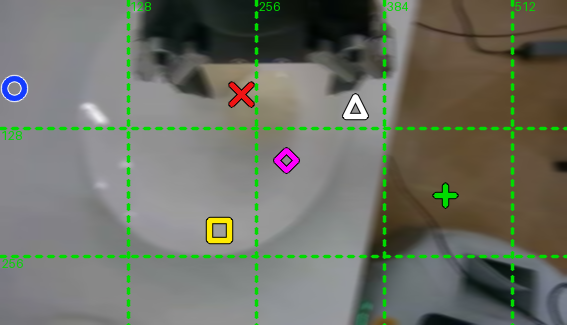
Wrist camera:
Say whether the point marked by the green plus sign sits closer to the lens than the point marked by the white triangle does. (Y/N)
N

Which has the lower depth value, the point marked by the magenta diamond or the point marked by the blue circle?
The point marked by the magenta diamond is closer to the camera.

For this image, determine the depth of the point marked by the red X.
Close to 33.5cm.

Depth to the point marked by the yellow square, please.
Its depth is about 31.8cm.

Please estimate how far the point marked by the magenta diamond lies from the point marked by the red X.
They're about 9.4cm apart.

